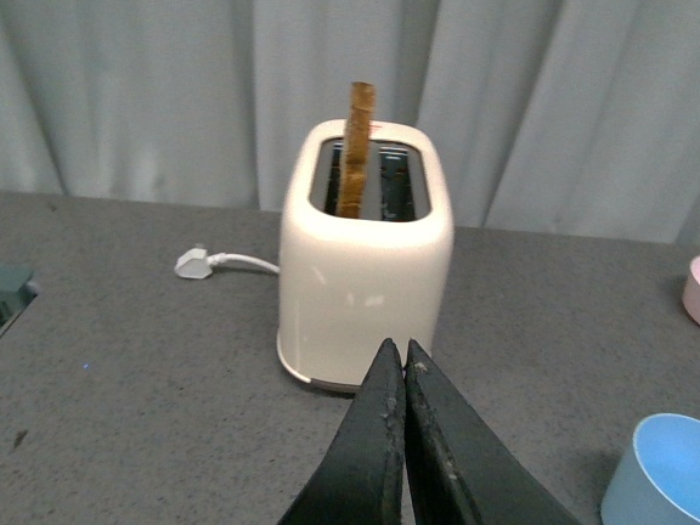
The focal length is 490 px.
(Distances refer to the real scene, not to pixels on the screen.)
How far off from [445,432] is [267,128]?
57.0cm

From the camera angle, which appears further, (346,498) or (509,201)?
(509,201)

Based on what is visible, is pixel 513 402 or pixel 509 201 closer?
pixel 513 402

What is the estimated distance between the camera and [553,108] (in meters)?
0.55

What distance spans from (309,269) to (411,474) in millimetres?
263

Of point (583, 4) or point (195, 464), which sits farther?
point (583, 4)

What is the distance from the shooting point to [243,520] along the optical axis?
0.33 meters

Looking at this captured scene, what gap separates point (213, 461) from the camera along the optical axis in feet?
1.18

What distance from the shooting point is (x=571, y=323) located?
516mm

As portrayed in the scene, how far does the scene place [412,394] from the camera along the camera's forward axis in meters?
0.08

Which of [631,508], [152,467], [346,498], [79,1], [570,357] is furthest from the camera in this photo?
[79,1]

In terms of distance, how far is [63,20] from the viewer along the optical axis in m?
0.54

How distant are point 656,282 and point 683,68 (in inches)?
9.58

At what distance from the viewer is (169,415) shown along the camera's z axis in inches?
15.34

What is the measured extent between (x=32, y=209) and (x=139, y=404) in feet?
1.27

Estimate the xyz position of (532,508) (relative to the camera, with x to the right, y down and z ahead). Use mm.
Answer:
(23, 30, 59)

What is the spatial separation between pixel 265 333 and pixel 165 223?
0.25 meters

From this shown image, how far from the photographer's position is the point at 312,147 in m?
0.43

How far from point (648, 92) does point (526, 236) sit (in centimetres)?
21.4

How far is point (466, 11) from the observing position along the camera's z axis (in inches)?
19.71

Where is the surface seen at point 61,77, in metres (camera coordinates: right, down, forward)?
(-0.350, -0.225, 0.584)

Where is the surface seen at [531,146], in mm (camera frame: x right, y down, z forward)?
(216, -138, 579)

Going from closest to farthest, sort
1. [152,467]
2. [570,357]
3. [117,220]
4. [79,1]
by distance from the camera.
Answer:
[152,467], [570,357], [79,1], [117,220]
